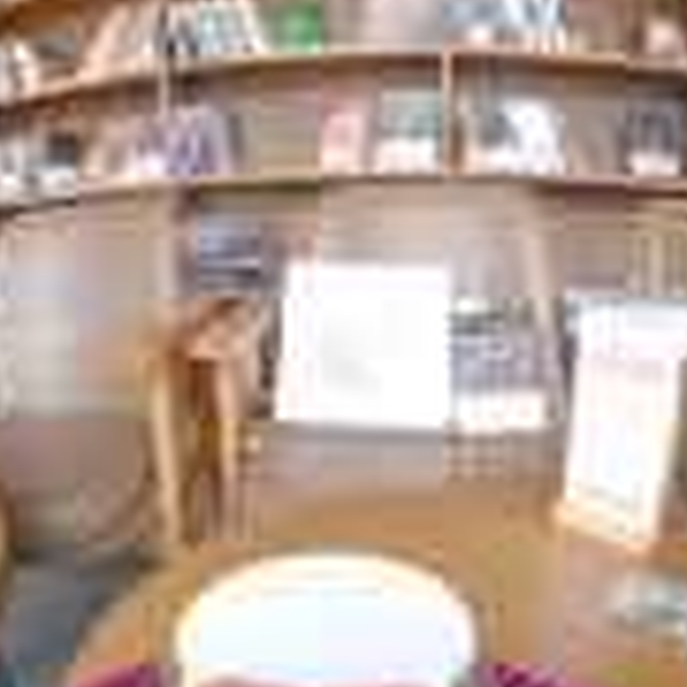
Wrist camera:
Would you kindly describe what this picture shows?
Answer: A round wooden table with a white round object and a small sign on it stands in front of brownish chairs, one holding a white board and a book, with shelves of books behind.
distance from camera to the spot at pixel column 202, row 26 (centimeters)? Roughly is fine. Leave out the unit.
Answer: 193
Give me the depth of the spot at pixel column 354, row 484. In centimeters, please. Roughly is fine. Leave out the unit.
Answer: 94
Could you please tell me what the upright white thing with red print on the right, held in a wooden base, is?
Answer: A small table sign
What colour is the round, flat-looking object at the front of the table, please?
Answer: White
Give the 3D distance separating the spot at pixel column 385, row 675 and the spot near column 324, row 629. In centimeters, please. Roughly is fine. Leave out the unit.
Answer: 7
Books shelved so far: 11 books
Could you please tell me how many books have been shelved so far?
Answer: So far, 11 books have been shelved.
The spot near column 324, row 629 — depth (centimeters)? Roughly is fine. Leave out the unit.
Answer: 50
